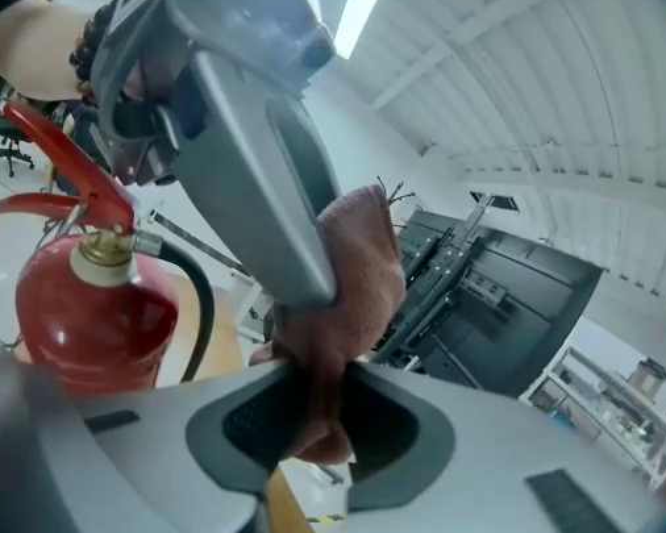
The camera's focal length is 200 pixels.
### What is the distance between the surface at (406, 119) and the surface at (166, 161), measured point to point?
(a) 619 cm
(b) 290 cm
b

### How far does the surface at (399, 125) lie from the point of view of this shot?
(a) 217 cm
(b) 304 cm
a

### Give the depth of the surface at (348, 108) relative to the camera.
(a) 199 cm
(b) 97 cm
a

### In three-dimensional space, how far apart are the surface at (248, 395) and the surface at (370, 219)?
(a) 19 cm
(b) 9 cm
b

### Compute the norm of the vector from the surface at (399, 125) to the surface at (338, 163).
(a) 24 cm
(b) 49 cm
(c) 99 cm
c

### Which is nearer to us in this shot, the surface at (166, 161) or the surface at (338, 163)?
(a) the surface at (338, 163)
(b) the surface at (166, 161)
b

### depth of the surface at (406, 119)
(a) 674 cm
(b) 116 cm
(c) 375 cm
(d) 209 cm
d

